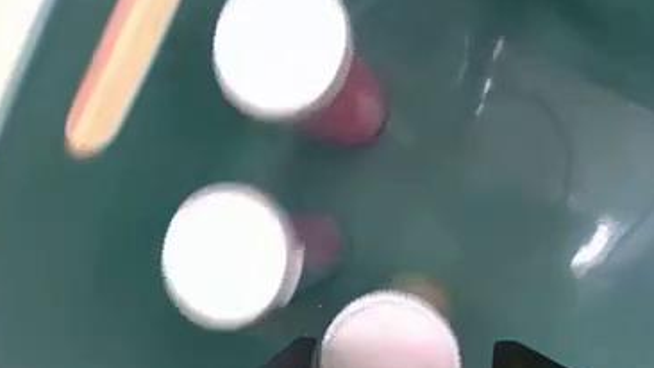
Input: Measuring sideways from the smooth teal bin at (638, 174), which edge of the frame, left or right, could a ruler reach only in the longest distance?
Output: left
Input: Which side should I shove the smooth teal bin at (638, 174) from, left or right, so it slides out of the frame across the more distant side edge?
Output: right
